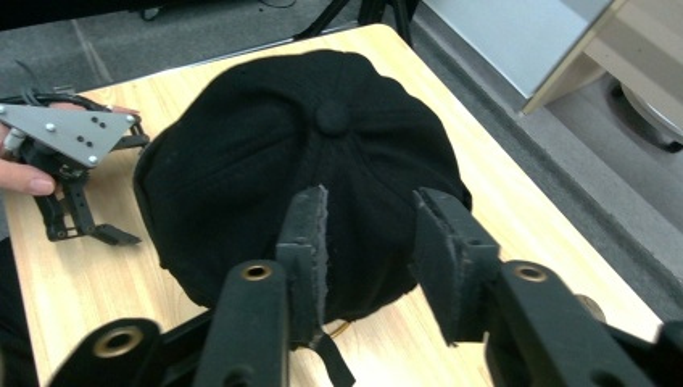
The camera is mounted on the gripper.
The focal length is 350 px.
Of the spot at pixel [416, 337] and the spot at pixel [648, 129], the camera is closer to the spot at pixel [416, 337].
The camera is separated from the spot at pixel [670, 142] by 149 centimeters.
From the lens, the spot at pixel [674, 271] is about 120 centimeters away.
The spot at pixel [189, 45] has a depth from the camera of 142 centimeters.
The spot at pixel [653, 289] and the spot at pixel [76, 110] differ in depth, and the closer of them is the spot at pixel [76, 110].
